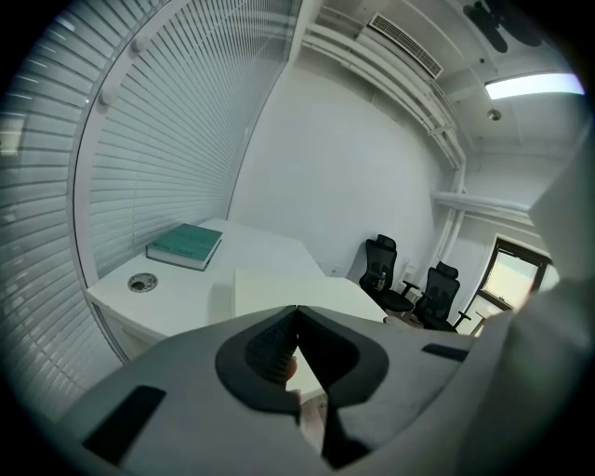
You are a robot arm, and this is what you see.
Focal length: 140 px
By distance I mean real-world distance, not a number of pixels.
> If I drew a straight line from pixel (370, 154) to pixel (396, 121), how long would it be? Reply in plain English.
My estimate is 0.83 meters.
> Checking: how far is pixel (258, 189) from my camera right now? Reply in plain English.
I'd say 1.22 meters.
> Tell me the distance between the camera and pixel (363, 166). Reply in plain English.
1.42 meters or so.
> Camera distance of pixel (412, 137)? Reply in plain English.
The camera is 1.46 meters from pixel (412, 137).
> Which object has the greater depth, pixel (279, 109) or pixel (370, 154)? Reply in plain English.
The more distant is pixel (370, 154).
> distance from camera to pixel (363, 227)? Reply in plain English.
1.63 meters from the camera.
> How much distance separates the camera from pixel (396, 121)? Reply in plain English.
1.36 meters or so.
